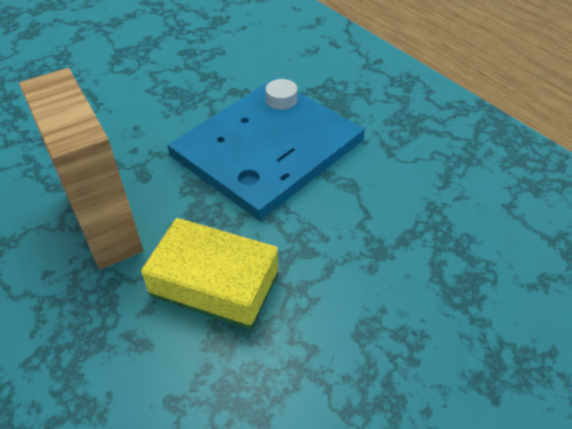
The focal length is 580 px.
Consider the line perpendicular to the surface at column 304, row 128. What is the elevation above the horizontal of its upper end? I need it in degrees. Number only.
90

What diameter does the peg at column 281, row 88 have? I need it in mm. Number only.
34

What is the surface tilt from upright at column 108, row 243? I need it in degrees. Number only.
0

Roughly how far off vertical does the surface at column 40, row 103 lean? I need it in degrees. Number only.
90

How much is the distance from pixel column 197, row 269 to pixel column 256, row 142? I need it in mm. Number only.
182

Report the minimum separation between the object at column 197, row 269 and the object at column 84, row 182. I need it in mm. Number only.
27

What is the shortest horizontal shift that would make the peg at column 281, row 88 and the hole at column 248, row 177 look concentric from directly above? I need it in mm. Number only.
126

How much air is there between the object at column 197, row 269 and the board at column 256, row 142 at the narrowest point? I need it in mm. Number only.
49

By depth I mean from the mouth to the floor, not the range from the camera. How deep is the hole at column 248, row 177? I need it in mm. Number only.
9

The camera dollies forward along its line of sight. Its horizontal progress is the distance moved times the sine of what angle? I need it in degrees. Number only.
42

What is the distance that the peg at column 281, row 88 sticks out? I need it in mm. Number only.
15

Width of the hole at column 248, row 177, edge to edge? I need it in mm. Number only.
21

